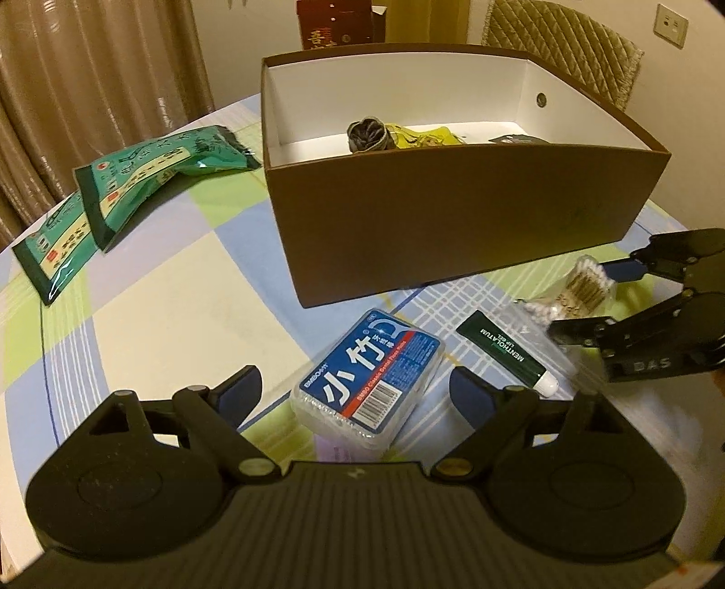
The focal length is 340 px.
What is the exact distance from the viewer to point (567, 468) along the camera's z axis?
0.051 m

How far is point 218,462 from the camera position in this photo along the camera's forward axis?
61 millimetres

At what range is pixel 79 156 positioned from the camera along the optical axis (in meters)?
0.876

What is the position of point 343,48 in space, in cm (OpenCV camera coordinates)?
(-1.4, -25.8, 29.6)

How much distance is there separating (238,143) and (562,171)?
361mm

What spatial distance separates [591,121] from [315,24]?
363 mm

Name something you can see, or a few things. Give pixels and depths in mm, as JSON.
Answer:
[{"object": "brown box", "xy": [453, 212], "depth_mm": 193}, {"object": "quilted chair", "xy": [566, 45], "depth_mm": 534}, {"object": "blue dental floss pick box", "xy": [369, 373], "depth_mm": 172}, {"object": "green lip gel tube", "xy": [507, 353], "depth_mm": 211}]

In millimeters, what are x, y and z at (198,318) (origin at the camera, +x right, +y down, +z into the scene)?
(-120, 22, 238)

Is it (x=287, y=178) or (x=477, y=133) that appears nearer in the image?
(x=287, y=178)

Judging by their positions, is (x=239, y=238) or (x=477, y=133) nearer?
(x=239, y=238)

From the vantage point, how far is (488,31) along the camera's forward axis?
659 mm

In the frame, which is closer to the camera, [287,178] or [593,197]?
[287,178]

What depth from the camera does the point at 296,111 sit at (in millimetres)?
336

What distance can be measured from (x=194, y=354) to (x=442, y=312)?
18.2cm

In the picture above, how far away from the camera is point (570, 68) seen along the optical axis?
564 mm

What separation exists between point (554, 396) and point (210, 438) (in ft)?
0.698

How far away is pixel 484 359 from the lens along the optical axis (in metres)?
0.215

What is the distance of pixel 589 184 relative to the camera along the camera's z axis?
19.5 cm
